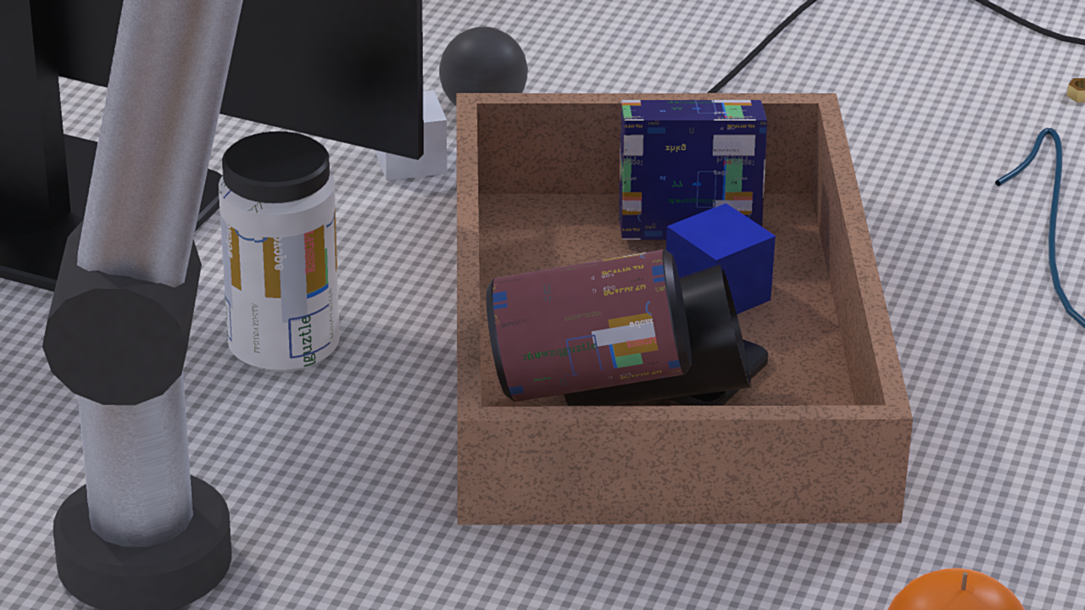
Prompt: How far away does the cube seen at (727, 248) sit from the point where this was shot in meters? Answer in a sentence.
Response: It's roughly 1.77 meters from the lens.

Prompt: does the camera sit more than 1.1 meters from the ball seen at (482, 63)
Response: yes

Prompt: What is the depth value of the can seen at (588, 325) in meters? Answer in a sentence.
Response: That's 1.59 meters.

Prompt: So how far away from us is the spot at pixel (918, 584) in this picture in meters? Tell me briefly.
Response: About 1.47 meters.

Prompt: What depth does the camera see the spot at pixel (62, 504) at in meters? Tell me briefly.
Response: Maybe 1.58 meters.

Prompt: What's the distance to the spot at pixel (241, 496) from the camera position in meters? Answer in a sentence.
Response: It's 1.64 meters away.

